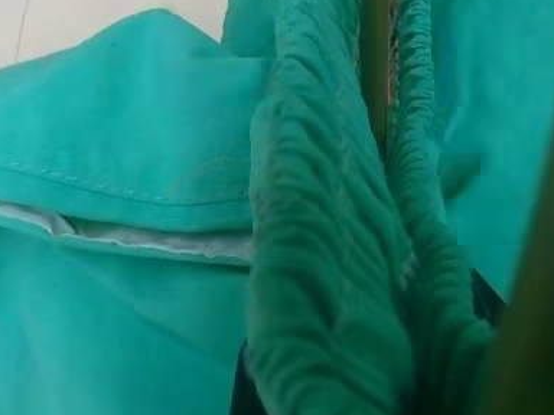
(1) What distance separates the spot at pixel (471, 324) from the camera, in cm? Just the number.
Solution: 6.6
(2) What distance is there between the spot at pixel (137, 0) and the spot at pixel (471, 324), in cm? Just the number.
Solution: 21.7
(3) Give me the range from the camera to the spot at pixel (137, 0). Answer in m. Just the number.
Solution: 0.239
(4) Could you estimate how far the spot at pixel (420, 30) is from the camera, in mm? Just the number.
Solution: 89
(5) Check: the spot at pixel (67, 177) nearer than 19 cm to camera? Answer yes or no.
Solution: yes
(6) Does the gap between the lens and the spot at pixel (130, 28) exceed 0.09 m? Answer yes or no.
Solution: yes
